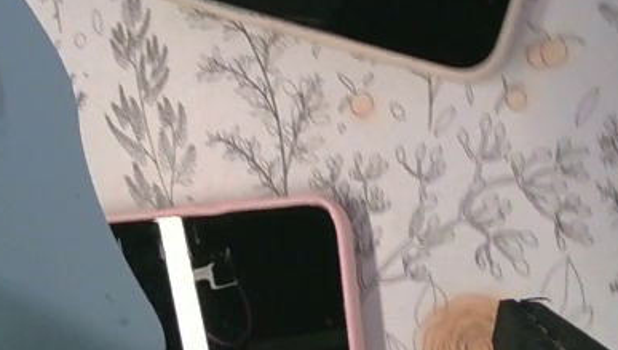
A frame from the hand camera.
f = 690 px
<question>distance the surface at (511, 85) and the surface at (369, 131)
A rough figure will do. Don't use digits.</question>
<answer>Two inches</answer>
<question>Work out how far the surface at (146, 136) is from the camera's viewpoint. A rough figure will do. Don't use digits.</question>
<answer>Eleven inches</answer>
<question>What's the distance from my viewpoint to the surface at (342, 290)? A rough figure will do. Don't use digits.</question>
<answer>Ten inches</answer>
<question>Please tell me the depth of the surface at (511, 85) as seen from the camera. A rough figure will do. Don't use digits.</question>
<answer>Ten inches</answer>
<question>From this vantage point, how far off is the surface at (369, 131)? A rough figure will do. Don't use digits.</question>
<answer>Ten inches</answer>
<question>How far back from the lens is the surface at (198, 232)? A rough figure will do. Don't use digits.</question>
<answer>Ten inches</answer>
